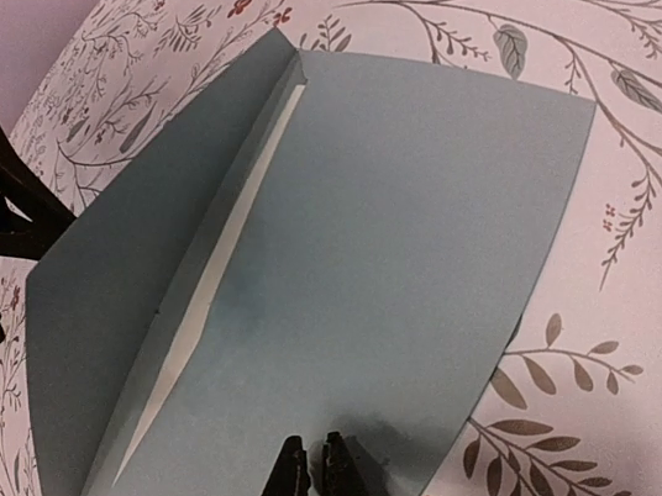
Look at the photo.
How much farther off is the point at (43, 471) than the point at (530, 152)?
2.3 centimetres farther.
Tell me the distance from the viewpoint to the point at (571, 346).
Roughly 8.0 centimetres.
Work out how far the point at (201, 115) is from the camera's viewpoint.
12.8 centimetres, roughly.
